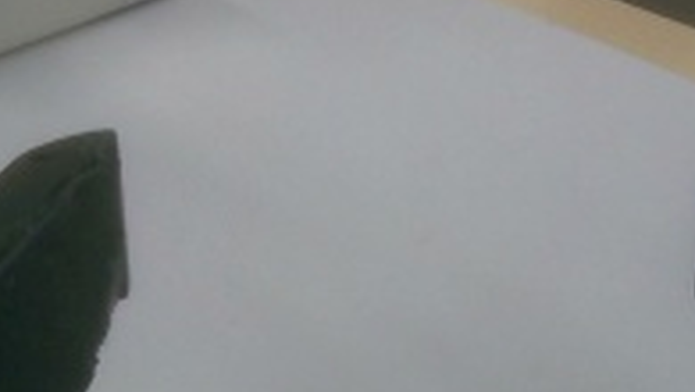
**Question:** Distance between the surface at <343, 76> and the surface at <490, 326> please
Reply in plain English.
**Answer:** Just about 16.4 cm.

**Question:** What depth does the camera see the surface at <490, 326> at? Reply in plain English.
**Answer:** Around 27.0 cm.

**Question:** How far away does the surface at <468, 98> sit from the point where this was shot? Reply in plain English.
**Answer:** The surface at <468, 98> sits about 37.5 cm away.

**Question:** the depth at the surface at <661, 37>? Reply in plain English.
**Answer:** The camera is 46.6 cm from the surface at <661, 37>.

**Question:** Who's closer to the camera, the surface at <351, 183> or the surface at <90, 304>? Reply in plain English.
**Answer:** I'd say the surface at <90, 304>.

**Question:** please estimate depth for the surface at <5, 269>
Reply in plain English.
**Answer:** It's 6.7 cm away.

